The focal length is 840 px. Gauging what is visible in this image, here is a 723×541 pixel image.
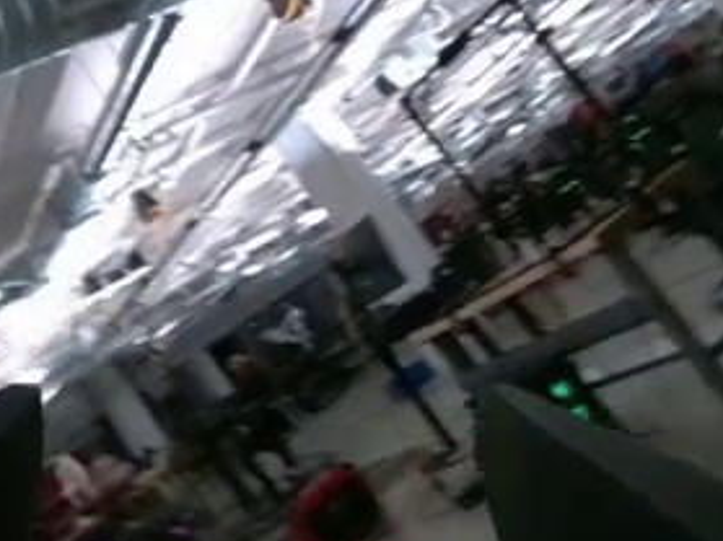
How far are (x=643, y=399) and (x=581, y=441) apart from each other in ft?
13.425

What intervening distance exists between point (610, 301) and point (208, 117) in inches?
88.48

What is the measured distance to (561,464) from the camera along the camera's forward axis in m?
0.091

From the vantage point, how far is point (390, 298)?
4.613m

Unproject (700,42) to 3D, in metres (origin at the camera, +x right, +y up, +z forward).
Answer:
(1.675, 1.153, 4.658)

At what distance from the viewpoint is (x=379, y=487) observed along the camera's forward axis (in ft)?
15.451

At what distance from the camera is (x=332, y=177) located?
467.2cm

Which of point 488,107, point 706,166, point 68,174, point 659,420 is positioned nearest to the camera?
point 659,420

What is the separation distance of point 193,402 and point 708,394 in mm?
2630

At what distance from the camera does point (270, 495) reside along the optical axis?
4870 mm

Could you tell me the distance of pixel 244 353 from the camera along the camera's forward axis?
16.074 ft

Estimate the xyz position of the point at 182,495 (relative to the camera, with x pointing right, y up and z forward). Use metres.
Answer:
(-1.040, -1.316, 4.810)

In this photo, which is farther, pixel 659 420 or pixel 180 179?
pixel 180 179

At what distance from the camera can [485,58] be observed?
15.512 ft

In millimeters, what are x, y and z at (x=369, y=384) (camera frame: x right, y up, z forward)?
(27, -661, 4995)

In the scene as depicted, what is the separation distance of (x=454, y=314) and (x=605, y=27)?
185.3 cm

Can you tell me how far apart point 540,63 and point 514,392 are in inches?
192.27

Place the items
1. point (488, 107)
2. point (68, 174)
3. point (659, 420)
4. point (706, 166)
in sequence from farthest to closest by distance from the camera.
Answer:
point (488, 107)
point (68, 174)
point (706, 166)
point (659, 420)

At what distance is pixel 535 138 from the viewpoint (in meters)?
4.619

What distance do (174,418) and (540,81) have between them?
2.757 m

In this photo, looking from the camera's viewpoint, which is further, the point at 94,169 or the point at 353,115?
the point at 353,115

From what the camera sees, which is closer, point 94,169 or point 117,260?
point 94,169

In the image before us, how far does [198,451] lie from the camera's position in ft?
15.864
